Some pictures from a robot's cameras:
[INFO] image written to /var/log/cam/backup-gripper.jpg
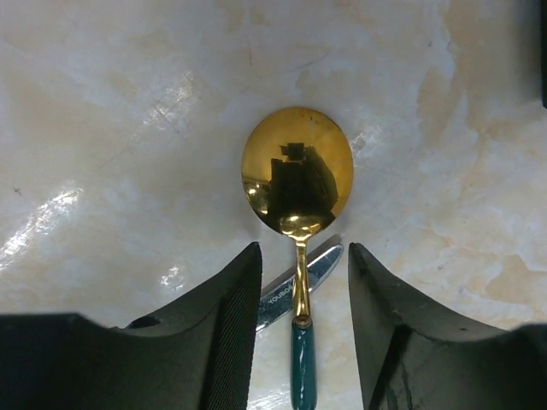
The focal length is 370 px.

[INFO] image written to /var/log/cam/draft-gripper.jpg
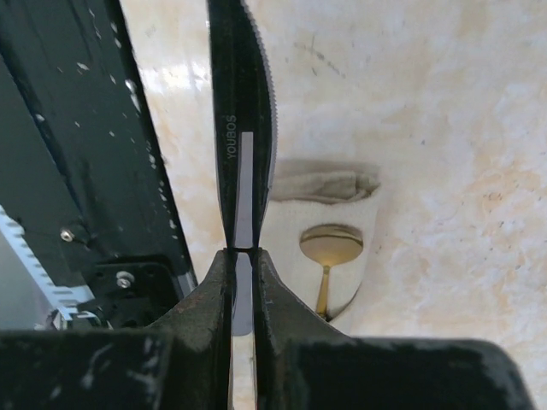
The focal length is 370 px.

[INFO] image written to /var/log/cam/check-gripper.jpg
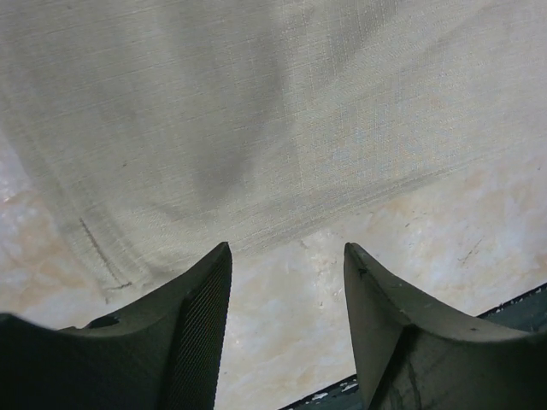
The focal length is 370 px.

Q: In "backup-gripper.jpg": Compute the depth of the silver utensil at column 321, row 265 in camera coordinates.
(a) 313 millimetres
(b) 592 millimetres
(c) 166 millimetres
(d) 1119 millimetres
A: c
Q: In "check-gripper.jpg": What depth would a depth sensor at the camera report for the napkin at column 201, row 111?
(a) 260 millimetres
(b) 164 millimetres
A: b
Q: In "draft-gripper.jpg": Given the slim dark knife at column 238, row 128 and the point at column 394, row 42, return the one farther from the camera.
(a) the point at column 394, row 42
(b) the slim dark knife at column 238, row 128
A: a
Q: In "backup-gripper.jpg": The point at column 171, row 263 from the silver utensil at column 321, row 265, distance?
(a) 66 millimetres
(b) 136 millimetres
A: a
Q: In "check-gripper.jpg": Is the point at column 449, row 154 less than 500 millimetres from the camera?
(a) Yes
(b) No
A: a
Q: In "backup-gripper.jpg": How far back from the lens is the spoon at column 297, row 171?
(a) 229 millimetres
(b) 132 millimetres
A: b
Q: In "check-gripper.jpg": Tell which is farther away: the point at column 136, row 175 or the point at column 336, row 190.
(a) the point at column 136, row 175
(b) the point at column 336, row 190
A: b
